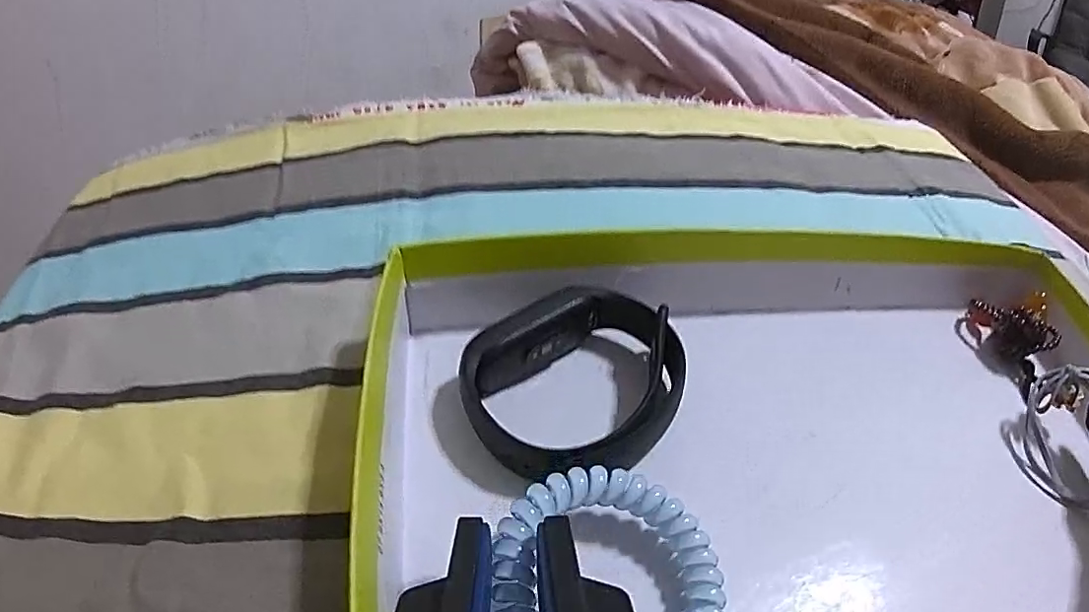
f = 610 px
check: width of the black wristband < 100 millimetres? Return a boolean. True
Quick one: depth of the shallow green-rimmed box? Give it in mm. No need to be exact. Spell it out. One hundred thirty-nine millimetres
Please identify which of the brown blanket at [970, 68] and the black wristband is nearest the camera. The black wristband
